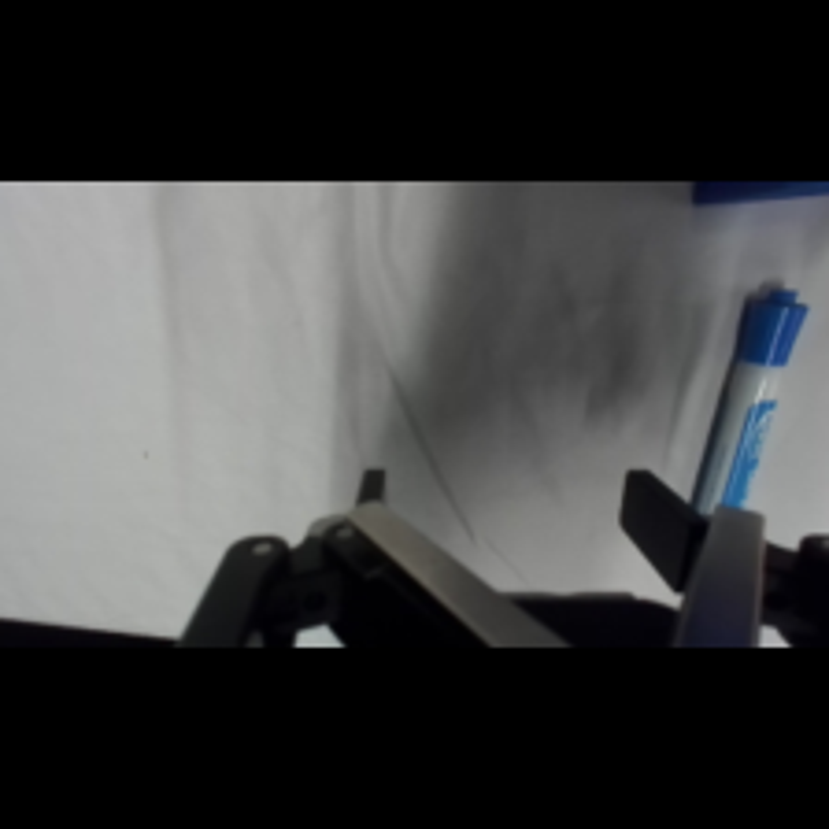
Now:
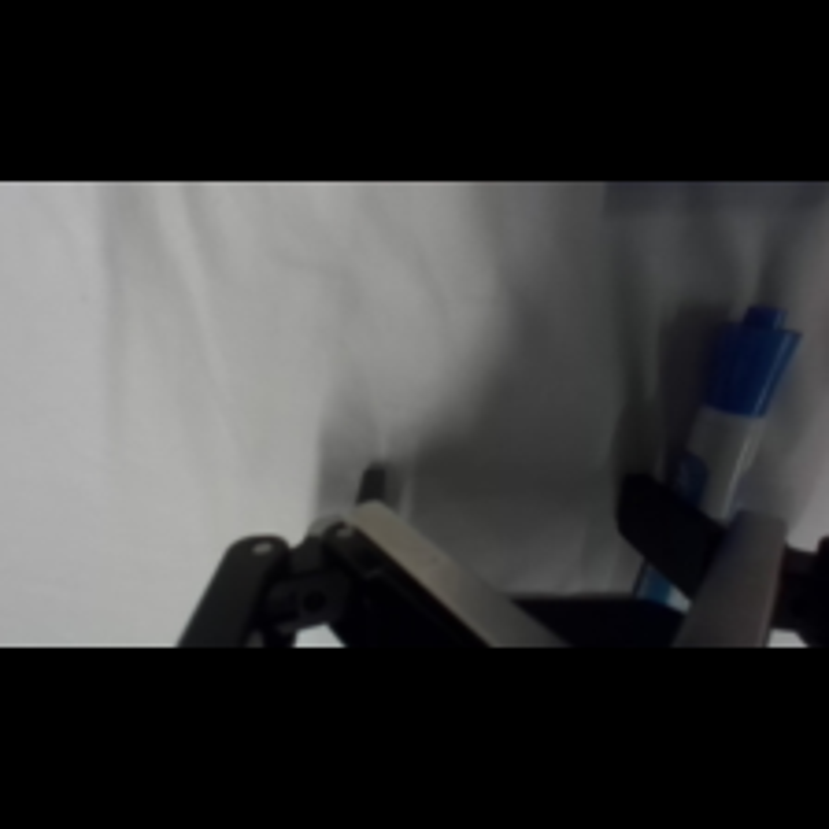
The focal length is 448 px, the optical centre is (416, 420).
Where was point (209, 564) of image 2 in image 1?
hidden
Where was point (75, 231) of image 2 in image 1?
[297, 276]
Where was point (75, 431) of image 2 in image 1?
[288, 424]
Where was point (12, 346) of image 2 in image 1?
[242, 364]
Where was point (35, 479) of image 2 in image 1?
[253, 463]
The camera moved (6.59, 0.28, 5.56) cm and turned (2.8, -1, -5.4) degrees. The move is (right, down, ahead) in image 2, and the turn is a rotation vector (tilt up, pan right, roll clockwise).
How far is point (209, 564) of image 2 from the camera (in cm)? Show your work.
Match in image 1: hidden, so can't triangulate
Depth by eye ~ 17.5 cm
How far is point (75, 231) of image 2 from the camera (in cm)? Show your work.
Match in image 1: (297, 276)
Lens distortion: small
With the camera's turn undone = (297, 276) rotated by (-2.8, 1, 5.4) degrees = (320, 290)
Shift in x = 320 - 75 = 245 px
Pixels from centre = 320 - 416 = -96 px
Depth = (focal length * move right - pixels from centre * move ahead) / shift = (448 * 6.59 - (-96) * 5.56) / 245 = (2952.32 - (-533.76)) / 245 = 3486.08 / 245 = 14.2 cm
